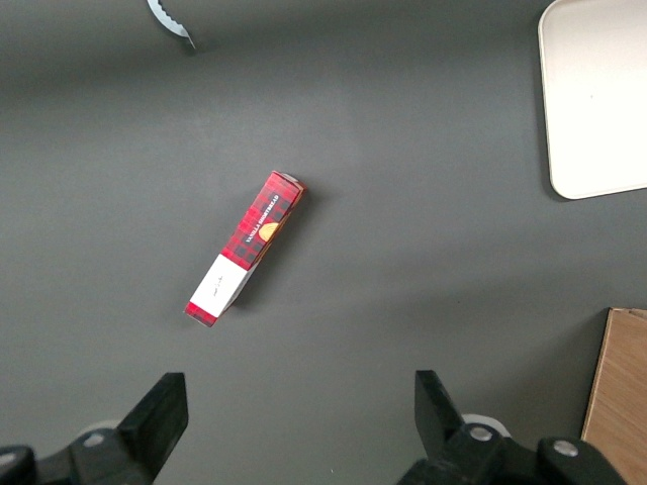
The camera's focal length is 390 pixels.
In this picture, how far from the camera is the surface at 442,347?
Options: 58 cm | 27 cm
58 cm
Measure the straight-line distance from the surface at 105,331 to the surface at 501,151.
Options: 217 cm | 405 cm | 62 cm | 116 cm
62 cm
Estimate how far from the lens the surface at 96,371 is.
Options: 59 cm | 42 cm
59 cm
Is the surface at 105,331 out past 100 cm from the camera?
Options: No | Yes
No
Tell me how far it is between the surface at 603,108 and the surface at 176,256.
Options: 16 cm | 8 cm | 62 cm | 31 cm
62 cm
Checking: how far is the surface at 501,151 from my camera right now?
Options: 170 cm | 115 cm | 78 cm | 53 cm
53 cm
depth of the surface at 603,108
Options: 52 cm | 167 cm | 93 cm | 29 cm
52 cm
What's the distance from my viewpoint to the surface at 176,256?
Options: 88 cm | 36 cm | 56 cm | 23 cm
56 cm
